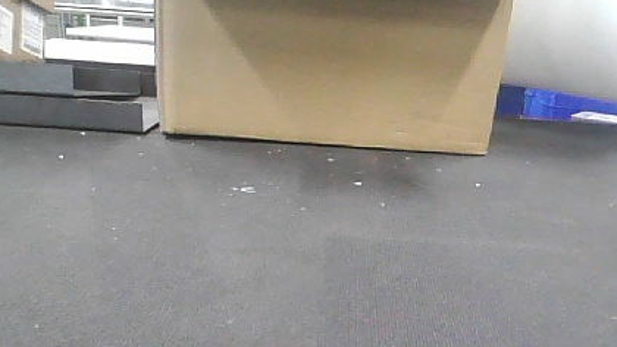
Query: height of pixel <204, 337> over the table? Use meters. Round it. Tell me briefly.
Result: Its height is 0.00 metres.
